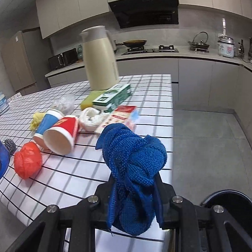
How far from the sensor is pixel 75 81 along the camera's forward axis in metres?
1.975

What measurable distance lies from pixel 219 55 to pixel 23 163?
2.007 meters

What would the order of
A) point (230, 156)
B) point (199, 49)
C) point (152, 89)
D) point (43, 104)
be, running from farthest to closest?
1. point (199, 49)
2. point (230, 156)
3. point (43, 104)
4. point (152, 89)

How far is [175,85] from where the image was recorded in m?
1.643

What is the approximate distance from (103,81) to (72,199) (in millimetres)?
432

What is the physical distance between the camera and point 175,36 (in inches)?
65.38

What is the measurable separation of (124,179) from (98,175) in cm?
14.6

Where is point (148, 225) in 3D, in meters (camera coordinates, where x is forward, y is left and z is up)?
(0.088, -0.017, -0.078)

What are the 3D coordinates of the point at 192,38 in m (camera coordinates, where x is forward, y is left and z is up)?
(1.598, -0.958, 1.344)

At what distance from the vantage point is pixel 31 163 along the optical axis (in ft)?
0.716

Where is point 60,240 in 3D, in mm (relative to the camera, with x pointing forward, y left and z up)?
(50, 38, -62)

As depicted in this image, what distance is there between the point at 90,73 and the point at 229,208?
28.73 inches

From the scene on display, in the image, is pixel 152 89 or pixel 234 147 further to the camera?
pixel 234 147

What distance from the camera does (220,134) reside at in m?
1.354

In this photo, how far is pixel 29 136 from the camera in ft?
1.247

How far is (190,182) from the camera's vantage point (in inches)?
39.50

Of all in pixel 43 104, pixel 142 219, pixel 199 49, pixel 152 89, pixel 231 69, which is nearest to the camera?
pixel 142 219

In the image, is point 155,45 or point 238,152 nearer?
point 238,152

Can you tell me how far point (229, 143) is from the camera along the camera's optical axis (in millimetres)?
1218

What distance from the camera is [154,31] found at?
170.2 centimetres

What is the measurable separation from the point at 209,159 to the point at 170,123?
44.94 inches

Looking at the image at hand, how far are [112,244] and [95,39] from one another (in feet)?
1.842

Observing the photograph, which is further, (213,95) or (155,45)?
(155,45)
